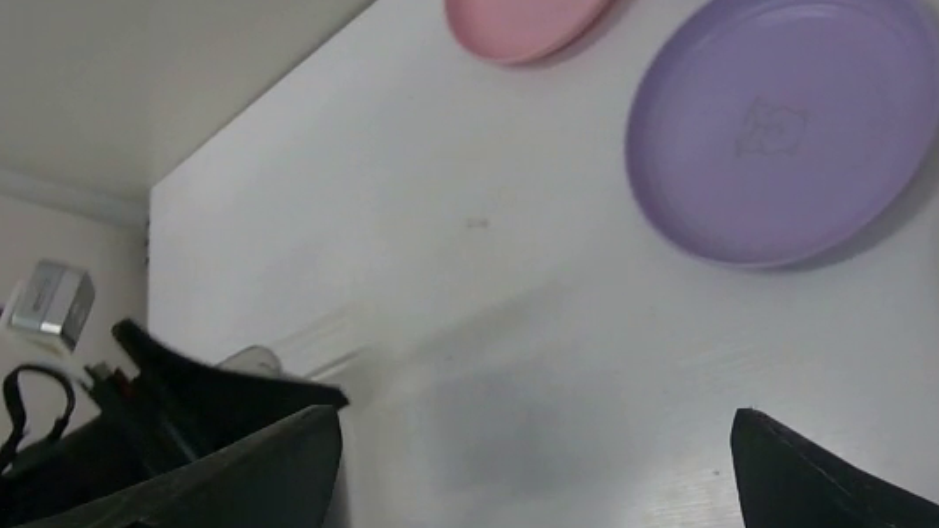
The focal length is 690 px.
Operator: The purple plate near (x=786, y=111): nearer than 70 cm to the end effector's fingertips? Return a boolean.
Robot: True
